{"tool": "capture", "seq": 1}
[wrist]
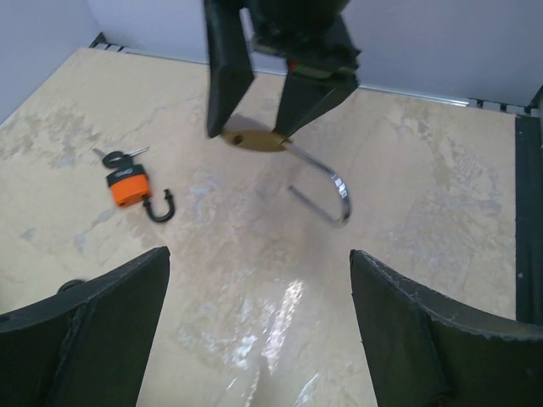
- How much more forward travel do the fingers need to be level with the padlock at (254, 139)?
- 12.4 cm
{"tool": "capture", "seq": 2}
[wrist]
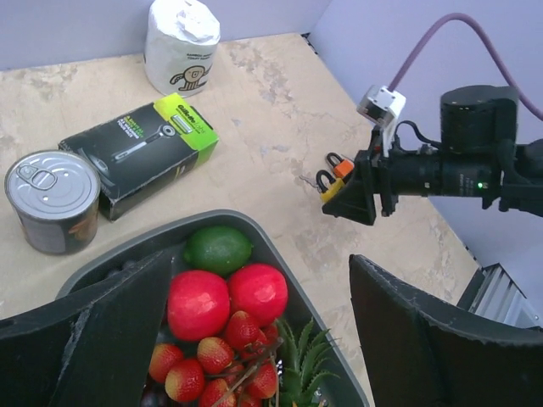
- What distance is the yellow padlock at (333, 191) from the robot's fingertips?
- 35.0 cm
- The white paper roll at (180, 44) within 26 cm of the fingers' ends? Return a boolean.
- false
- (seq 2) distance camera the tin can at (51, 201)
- 29.7 cm
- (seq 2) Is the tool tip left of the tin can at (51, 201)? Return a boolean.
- false
